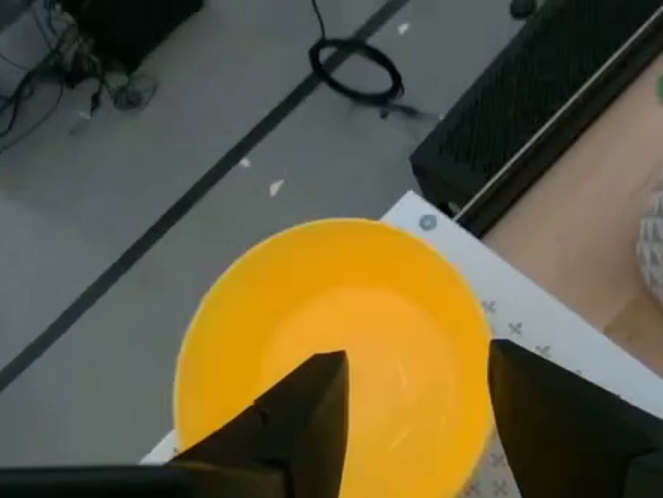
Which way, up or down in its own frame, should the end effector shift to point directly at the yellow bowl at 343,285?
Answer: Down
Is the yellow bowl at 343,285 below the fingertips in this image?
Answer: No
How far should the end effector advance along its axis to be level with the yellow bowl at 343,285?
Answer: 102 mm
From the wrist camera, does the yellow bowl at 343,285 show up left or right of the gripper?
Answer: Left
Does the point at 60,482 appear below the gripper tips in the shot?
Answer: Yes
